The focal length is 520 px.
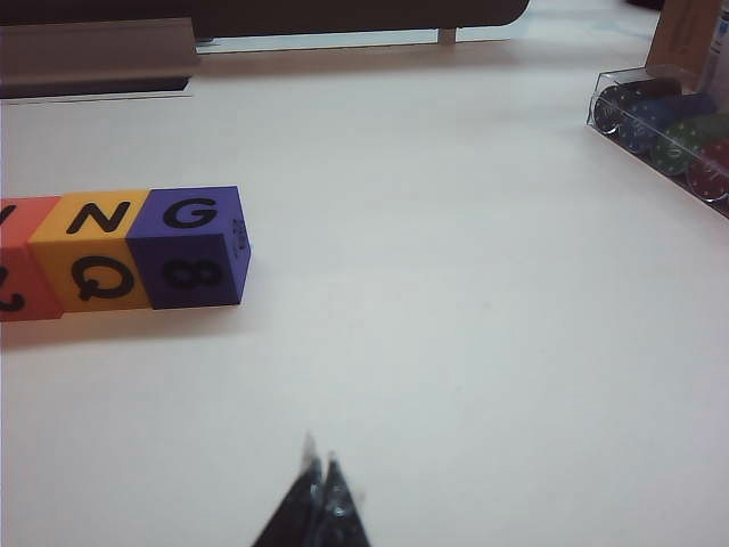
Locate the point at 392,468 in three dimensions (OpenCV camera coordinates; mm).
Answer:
(9, 84, 220)

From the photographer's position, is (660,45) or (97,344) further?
(660,45)

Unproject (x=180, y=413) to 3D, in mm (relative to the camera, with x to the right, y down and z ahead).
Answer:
(-89, 66, 244)

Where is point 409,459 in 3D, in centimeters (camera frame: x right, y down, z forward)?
(1.7, 8.1, 22.4)

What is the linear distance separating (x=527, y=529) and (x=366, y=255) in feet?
0.613

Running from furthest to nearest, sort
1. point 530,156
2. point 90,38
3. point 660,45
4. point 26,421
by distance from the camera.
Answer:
point 90,38 > point 660,45 > point 530,156 > point 26,421

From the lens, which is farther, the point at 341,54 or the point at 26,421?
the point at 341,54

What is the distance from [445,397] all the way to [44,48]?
2.145ft

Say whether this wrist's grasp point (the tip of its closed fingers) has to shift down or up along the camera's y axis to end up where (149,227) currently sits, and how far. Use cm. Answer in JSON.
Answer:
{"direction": "up", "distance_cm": 6.1}

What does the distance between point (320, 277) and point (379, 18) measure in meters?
0.475

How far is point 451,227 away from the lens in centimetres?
36.2

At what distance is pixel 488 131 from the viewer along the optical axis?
0.486 meters

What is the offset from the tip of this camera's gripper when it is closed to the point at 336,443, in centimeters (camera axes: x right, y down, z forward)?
(-0.6, 3.9, 13.4)

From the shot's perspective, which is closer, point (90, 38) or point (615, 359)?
point (615, 359)

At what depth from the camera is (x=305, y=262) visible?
333mm

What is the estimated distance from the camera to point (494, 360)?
26.6 centimetres

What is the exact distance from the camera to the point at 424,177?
41.8 centimetres

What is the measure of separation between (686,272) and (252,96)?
44.7 centimetres

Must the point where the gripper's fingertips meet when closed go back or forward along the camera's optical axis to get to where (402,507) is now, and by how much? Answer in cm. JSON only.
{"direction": "forward", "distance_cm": 11.2}

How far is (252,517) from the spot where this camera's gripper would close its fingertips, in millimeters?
130

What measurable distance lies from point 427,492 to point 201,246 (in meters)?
0.166

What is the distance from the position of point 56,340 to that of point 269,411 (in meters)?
0.132

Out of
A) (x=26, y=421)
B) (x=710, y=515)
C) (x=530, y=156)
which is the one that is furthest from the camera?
(x=530, y=156)

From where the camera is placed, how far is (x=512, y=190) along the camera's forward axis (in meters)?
0.400

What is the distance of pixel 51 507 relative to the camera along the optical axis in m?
0.208

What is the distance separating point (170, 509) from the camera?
0.207 meters

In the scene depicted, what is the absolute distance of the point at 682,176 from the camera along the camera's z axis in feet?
1.297
